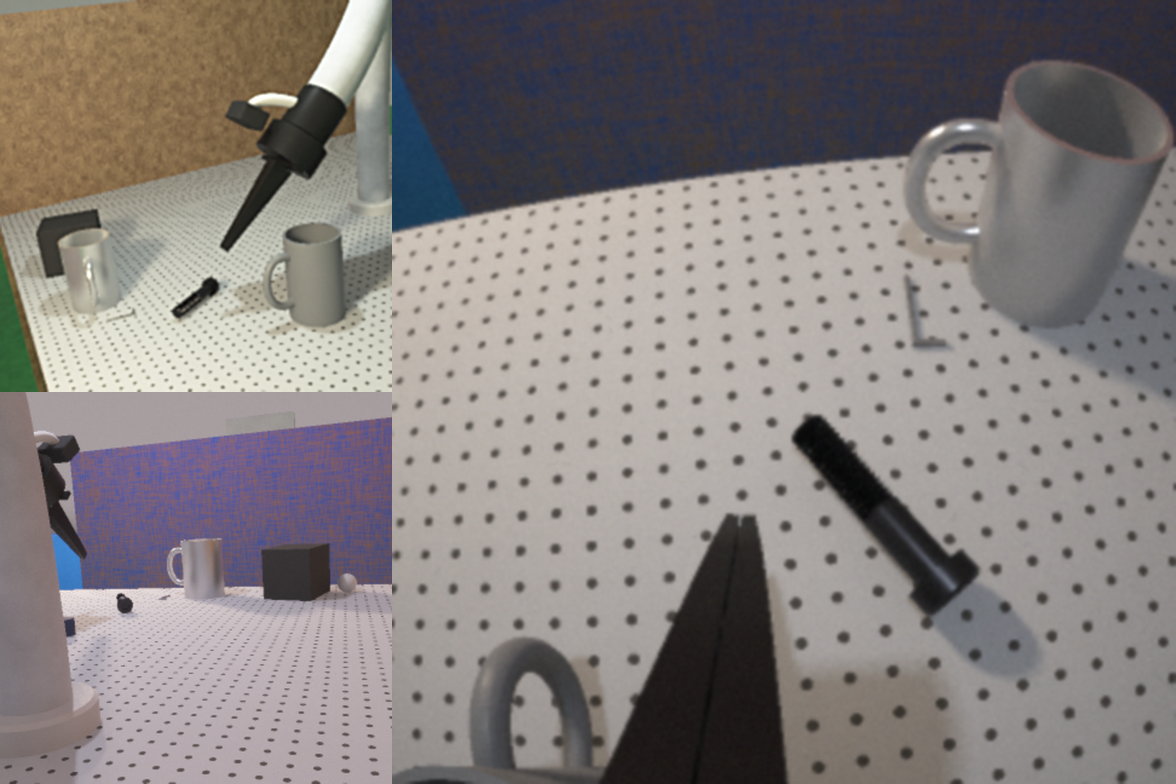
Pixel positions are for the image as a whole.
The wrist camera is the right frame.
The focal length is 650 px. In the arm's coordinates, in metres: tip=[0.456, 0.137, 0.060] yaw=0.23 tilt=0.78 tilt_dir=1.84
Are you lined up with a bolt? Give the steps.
Bolt: pixel (886, 517)
Where the gripper would land if it went straight down: (766, 611)
Gap right in the picture ~ 0.042 m
Gap up in the picture ~ 0.027 m
Picture right, in the arm's axes = (cos(yaw), sin(yaw)) = (cos(0.23), sin(0.23)) = (0.974, 0.228)
Picture up, in the arm's axes = (-sin(yaw), cos(yaw)) = (-0.228, 0.974)
Move = gap right * picture right + gap up * picture up = 0.042 * (0.974, 0.228) + 0.027 * (-0.228, 0.974) = (0.035, 0.036) m
Target = tip + move = (0.456, 0.137) + (0.035, 0.036) = (0.491, 0.173) m
Distance to move = sqrt(0.035**2 + 0.036**2) = 0.050 m
Lined up (within 0.02 m)? 0.050 >= 0.02, so no
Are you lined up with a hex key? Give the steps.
Hex key: pixel (912, 319)
Where the gripper would land if it went straight down: (766, 611)
Gap right in the picture ~ 0.064 m
Gap up in the picture ~ 0.125 m
Picture right, in the arm's axes = (cos(yaw), sin(yaw)) = (cos(0.23), sin(0.23)) = (0.974, 0.228)
Picture up, in the arm's axes = (-sin(yaw), cos(yaw)) = (-0.228, 0.974)
Move = gap right * picture right + gap up * picture up = 0.064 * (0.974, 0.228) + 0.125 * (-0.228, 0.974) = (0.034, 0.136) m
Target = tip + move = (0.456, 0.137) + (0.034, 0.136) = (0.490, 0.273) m
Distance to move = sqrt(0.034**2 + 0.136**2) = 0.140 m
Lined up (within 0.02 m)? 0.140 >= 0.02, so no
